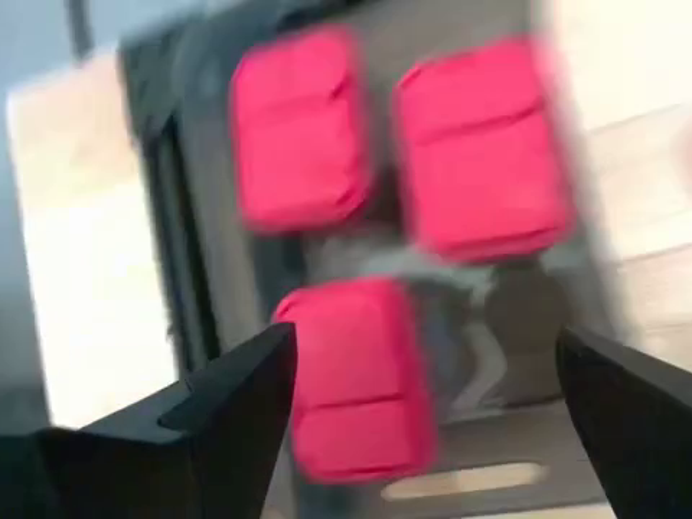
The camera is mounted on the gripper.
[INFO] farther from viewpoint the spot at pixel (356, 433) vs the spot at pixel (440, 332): the spot at pixel (440, 332)
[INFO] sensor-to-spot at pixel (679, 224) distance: 193 mm
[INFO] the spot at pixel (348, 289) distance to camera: 162 mm
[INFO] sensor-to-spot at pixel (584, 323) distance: 207 mm
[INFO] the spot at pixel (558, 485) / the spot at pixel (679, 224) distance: 131 mm
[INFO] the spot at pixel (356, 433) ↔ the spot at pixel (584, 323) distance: 120 mm
